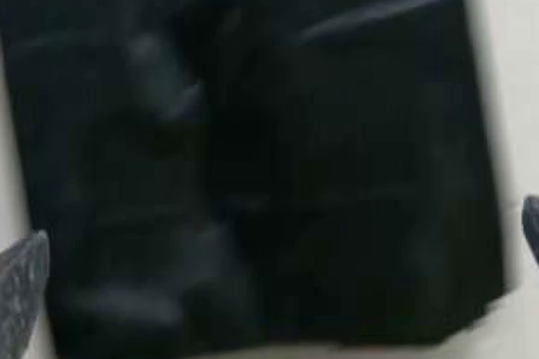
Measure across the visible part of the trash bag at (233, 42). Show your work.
Actual size ≈ 29.0 cm
Edge pixels: (7, 79), (464, 6)
Size in the image = √((464 − 7)² + (79 − 6)²) = 463 px
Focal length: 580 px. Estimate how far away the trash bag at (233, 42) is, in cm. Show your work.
Distance from the camera = focal length × actual size ÷ size in the image = 580 × 29.0 ÷ 463 = 36.3 cm
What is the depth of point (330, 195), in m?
0.368
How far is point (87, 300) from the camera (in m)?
0.416
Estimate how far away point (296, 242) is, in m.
0.386
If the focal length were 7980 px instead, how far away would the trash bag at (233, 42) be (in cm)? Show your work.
Distance from the camera = focal length × actual size ÷ size in the image = 7980 × 29.0 ÷ 463 = 499.8 cm
